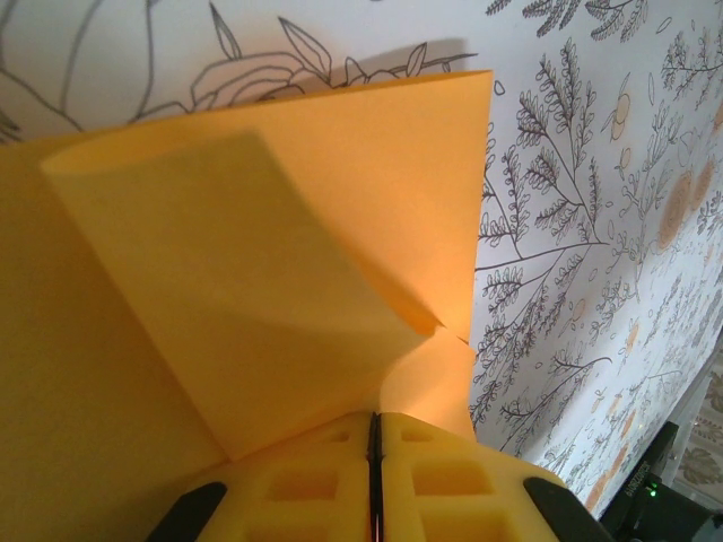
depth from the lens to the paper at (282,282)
Approx. 6.5 centimeters.

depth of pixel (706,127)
Approx. 20.2 centimeters.

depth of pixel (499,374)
Approx. 13.2 centimeters.

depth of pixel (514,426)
Approx. 15.3 centimeters.

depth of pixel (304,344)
Approx. 7.2 centimeters.

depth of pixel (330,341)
Approx. 7.5 centimeters.

